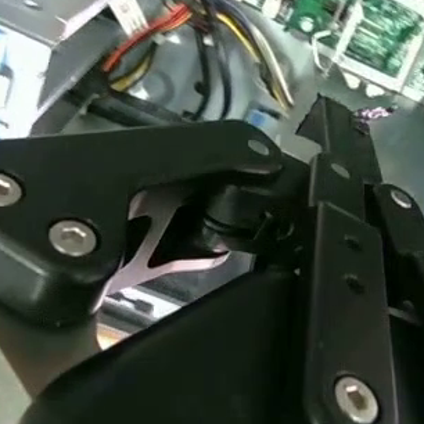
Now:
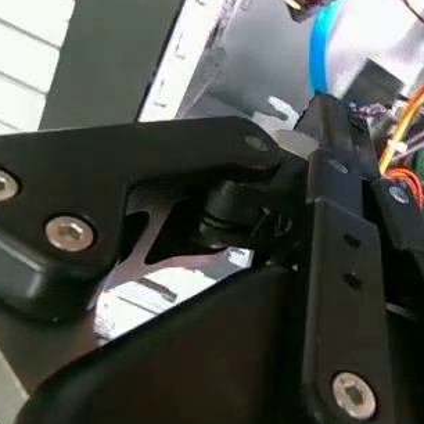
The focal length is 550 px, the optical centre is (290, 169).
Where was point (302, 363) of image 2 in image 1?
on the gripper
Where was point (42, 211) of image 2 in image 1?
on the gripper
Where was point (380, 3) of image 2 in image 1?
out of view
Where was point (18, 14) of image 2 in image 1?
out of view
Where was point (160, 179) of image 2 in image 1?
on the gripper
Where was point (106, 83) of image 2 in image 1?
out of view
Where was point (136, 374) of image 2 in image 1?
on the gripper
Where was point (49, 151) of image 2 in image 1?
on the gripper
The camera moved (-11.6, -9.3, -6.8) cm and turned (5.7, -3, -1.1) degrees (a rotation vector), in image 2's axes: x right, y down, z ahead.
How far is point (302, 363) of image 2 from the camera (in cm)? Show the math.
Match in image 1: it moves with the camera, so can't triangulate
Depth ≈ 6.6 cm
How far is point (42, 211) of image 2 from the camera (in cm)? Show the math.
Match in image 1: it moves with the camera, so can't triangulate
Depth ≈ 7.4 cm
